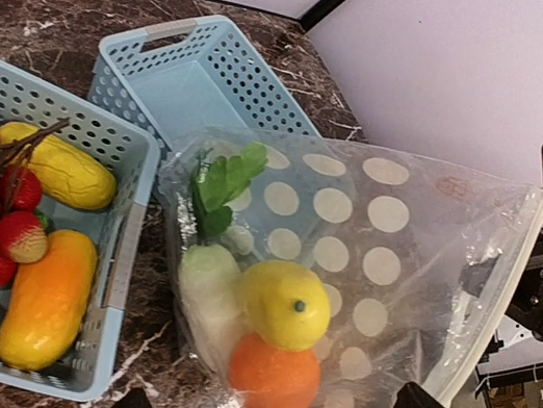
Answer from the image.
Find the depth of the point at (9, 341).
182 millimeters
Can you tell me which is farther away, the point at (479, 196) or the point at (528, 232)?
the point at (479, 196)
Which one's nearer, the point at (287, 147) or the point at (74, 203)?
the point at (287, 147)
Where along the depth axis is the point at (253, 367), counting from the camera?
220 millimeters
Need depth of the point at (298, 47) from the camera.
707 millimeters
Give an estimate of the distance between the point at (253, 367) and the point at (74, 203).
197 millimeters
